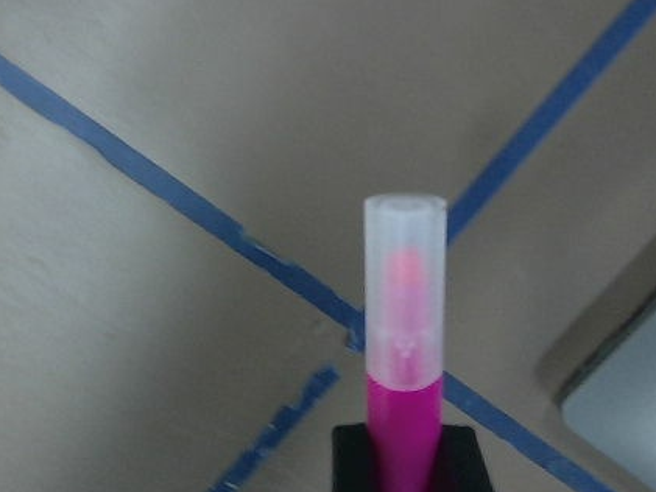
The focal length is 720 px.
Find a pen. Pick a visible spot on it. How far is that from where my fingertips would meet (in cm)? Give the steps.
Where the fingertips would meet: at (403, 470), depth ≈ 16.0 cm
Pen: at (402, 224), depth ≈ 14.1 cm
Ahead = object depth − fingertip depth = 14.1 − 16.0 = -1.9 cm
Right of the fingertips ≈ -0.2 cm
Down from the fingertips ≈ -5.5 cm
Straight-line distance = √(ahead² + right² + down²) = √((-1.9)² + (-0.2)² + (-5.5)²) = 5.8 cm
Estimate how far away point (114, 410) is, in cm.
30.1
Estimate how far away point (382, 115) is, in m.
0.27
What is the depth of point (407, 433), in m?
0.14
